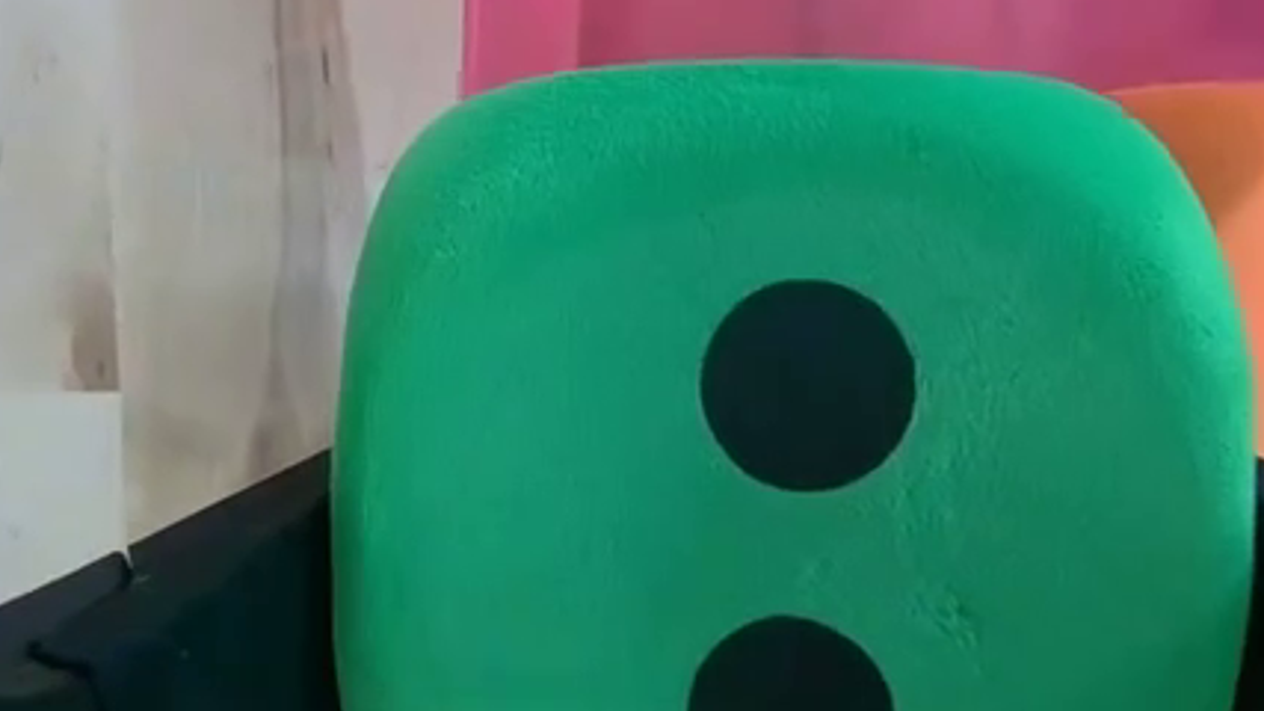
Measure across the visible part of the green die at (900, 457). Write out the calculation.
True span ≈ 7.2 cm
Edge pixels: (338, 457), (1250, 457)
Span in pixels = 1250 - 338 = 912 px
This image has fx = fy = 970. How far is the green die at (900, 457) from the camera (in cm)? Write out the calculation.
Depth = focal length · true span / span in pixels = 970 · 7.2 / 912 = 7.7 cm
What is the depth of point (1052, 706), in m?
0.08
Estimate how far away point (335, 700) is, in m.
0.09
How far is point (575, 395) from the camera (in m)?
0.07
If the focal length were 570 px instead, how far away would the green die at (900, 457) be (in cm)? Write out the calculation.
Depth = focal length · true span / span in pixels = 570 · 7.2 / 912 = 4.5 cm
